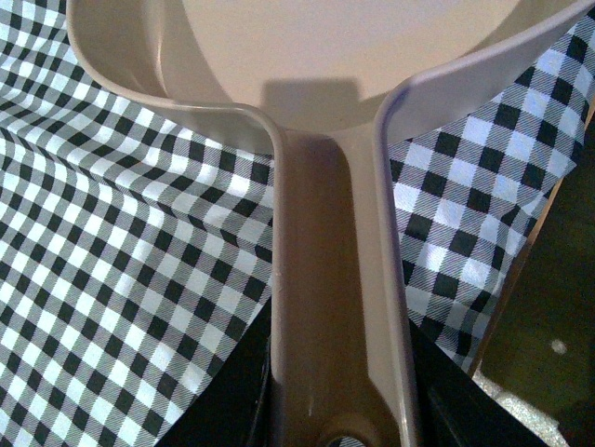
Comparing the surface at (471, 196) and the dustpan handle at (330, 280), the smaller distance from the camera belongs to the dustpan handle at (330, 280).
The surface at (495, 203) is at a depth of 16.3 cm.
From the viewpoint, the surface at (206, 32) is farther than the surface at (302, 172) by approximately 9.2 cm.
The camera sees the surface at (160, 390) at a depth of 18.7 cm.
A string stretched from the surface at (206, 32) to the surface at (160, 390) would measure 18.5 cm.
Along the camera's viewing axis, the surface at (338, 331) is 8.9 cm out.
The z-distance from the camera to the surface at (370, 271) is 8.2 cm.
